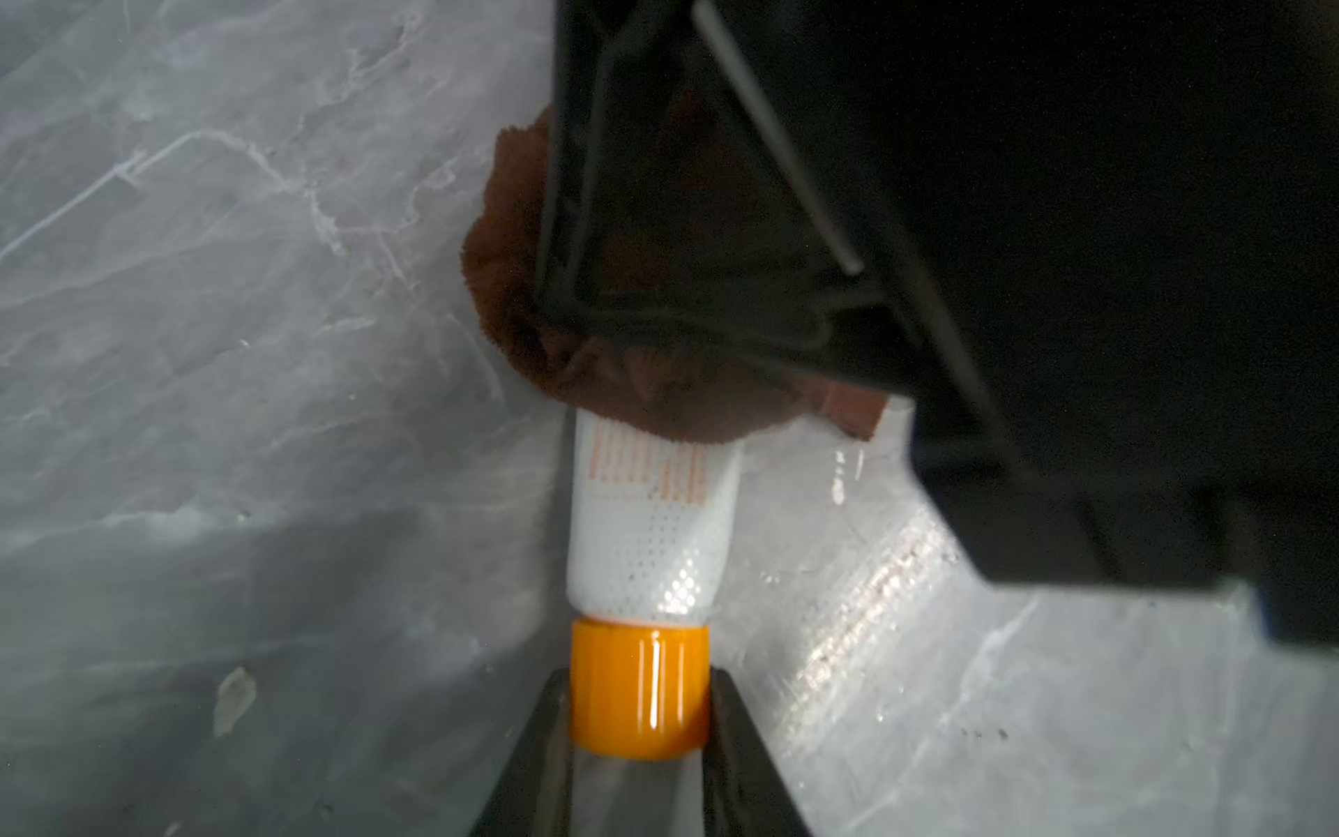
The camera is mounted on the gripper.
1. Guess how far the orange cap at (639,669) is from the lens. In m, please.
0.086
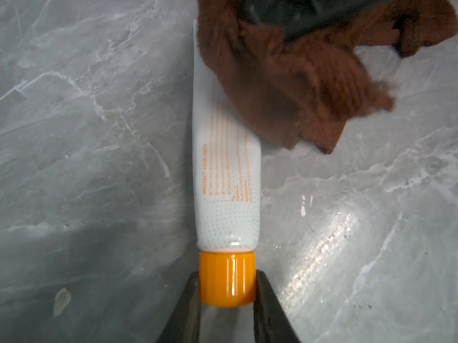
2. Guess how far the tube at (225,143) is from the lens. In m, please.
0.109
